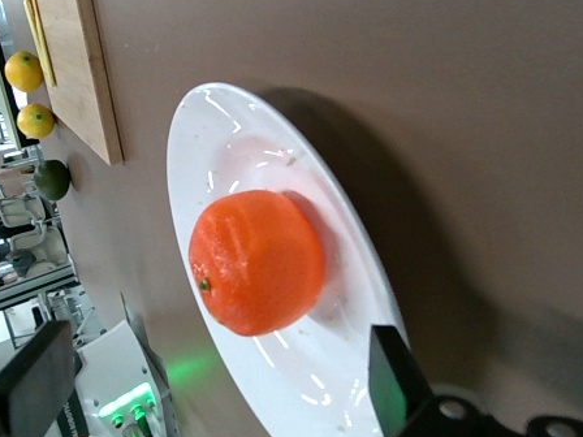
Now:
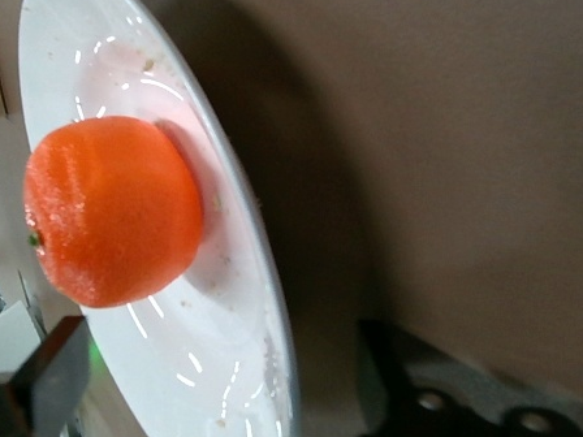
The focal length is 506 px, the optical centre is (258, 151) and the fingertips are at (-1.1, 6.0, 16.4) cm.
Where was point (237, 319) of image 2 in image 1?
[352, 347]
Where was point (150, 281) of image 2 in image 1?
[289, 317]
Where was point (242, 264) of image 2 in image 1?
[358, 305]
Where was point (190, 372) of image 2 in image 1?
[312, 390]
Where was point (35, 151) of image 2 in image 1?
[203, 219]
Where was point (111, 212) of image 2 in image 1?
[266, 268]
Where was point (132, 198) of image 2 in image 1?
[279, 256]
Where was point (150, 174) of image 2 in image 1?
[291, 238]
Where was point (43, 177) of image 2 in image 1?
[214, 241]
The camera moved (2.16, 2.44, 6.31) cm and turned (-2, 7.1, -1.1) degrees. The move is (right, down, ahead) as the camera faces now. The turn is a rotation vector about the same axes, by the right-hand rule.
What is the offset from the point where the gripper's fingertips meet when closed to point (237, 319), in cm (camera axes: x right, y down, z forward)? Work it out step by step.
Same point in image 1: (352, 347)
Lens distortion: small
With the camera's turn undone = (352, 347) rotated by (2, -7.1, 1.1) degrees = (284, 325)
Disparity in x = 284 - 237 = 47 px
Pixels from centre = 284 - 258 = 26 px
Depth = (focal length * move right - pixels from centre * move ahead) / disparity = (506 * 2.16 - 26 * 6.31) / 47 = (1092.96 - 164.06) / 47 = 928.9 / 47 = 19.8 cm
Right of the camera = (x - centre x) * depth / focal length = (237 - 258) * 19.8 / 506 = -0.8 cm
Down from the camera = (y - centre y) * depth / focal length = (319 - 151) * 19.8 / 506 = 6.6 cm
From the fingertips = (right, down, depth) - fingertips = (-0.8, 6.6, 19.8) - (-1.1, 6.0, 16.4) = (0.3, 0.6, 3.4) cm
Between the fingers? no
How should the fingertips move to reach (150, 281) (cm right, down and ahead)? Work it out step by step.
Same point in image 1: (289, 317)
Lens distortion: small
With the camera's turn undone = (289, 317) rotated by (2, -7.1, 1.1) degrees = (223, 298)
Disparity in x = 223 - 150 = 73 px
Pixels from centre = 223 - 258 = -35 px
Depth = (focal length * move right - pixels from centre * move ahead) / disparity = (506 * 2.16 - (-35) * 6.31) / 73 = (1092.96 - (-220.85)) / 73 = 1313.81 / 73 = 18.0 cm
Right of the camera = (x - centre x) * depth / focal length = (150 - 258) * 18.0 / 506 = -3.8 cm
Down from the camera = (y - centre y) * depth / focal length = (281 - 151) * 18.0 / 506 = 4.6 cm
From the fingertips = (right, down, depth) - fingertips = (-3.8, 4.6, 18.0) - (-1.1, 6.0, 16.4) = (-2.7, -1.4, 1.6) cm
Between the fingers? no
